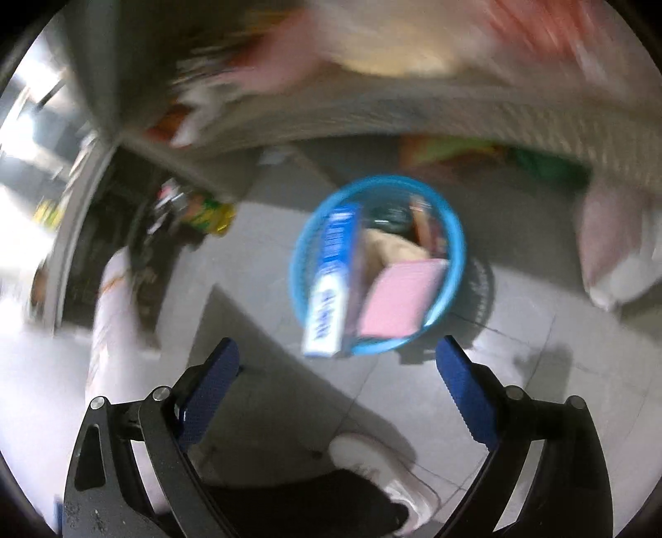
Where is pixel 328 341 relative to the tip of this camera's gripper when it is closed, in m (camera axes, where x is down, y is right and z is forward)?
(0.043, -0.013, 0.157)

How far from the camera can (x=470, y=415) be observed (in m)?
0.073

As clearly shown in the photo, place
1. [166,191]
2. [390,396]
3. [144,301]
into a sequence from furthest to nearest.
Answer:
[144,301] → [166,191] → [390,396]

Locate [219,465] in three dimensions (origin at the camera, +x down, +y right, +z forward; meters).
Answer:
(0.738, -0.452, 0.685)

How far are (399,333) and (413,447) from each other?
1.043ft

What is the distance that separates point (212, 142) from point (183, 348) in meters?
0.949

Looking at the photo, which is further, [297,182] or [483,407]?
[297,182]

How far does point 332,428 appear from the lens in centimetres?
51.0

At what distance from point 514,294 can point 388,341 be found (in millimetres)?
285

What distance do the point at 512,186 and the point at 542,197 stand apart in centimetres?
7.1

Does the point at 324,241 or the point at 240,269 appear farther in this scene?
the point at 240,269

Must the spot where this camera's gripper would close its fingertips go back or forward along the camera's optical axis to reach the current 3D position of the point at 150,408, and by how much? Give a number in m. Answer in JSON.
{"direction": "back", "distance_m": 0.071}

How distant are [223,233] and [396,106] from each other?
39.96 inches

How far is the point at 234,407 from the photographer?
2.328 ft

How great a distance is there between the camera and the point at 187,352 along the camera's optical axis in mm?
992

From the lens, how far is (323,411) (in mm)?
537

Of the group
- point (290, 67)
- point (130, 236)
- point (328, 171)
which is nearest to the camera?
point (290, 67)

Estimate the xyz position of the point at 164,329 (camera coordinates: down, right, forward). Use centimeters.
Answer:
(34.0, -103.3, 123.6)

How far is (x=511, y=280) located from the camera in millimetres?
395

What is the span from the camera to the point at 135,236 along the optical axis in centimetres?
111.2

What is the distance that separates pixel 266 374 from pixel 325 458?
0.964 feet

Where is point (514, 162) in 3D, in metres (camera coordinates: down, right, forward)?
(-0.233, 0.375, 0.410)

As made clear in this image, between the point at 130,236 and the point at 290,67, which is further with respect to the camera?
the point at 130,236

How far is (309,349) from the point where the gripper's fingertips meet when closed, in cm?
17.5

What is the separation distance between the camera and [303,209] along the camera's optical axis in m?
0.780

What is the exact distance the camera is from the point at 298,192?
2.697 ft

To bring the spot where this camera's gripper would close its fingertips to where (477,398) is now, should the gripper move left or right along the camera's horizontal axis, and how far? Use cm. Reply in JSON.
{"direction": "right", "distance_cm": 4.7}
